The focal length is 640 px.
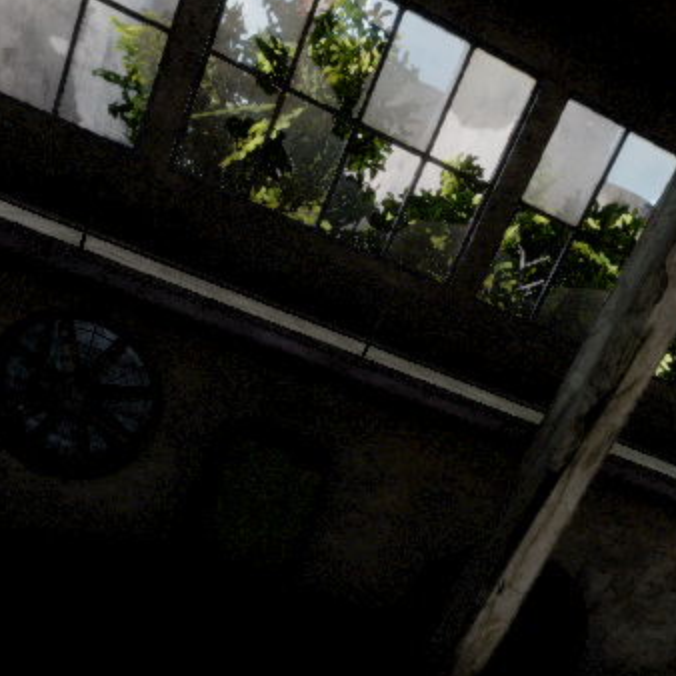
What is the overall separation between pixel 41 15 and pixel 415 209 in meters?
61.2

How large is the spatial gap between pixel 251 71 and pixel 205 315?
11.3ft

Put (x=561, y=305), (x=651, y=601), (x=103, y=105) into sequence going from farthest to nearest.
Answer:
(x=103, y=105) → (x=561, y=305) → (x=651, y=601)

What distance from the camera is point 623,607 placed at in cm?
1020

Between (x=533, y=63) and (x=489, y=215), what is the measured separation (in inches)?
66.6

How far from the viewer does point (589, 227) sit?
20149 mm

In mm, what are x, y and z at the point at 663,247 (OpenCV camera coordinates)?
(2692, -699, 5847)

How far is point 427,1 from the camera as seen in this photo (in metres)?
7.93

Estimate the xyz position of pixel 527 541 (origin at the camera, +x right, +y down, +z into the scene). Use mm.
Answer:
(1778, 1944, 6003)

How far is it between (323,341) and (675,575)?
809 cm

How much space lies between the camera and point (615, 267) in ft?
63.5

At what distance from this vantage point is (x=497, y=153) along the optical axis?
79.6 metres

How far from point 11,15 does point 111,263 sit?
233 ft

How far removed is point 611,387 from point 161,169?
17.3ft

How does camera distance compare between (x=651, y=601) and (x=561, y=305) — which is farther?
(x=561, y=305)

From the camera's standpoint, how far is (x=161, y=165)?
756cm

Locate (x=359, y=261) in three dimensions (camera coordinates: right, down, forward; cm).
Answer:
(22, -89, 826)

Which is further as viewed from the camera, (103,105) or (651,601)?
(103,105)

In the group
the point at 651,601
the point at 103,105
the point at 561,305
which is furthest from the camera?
the point at 103,105

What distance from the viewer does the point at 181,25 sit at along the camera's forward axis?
7.39 metres

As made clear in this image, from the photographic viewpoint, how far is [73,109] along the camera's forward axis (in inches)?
2563

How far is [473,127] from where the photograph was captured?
8135 centimetres
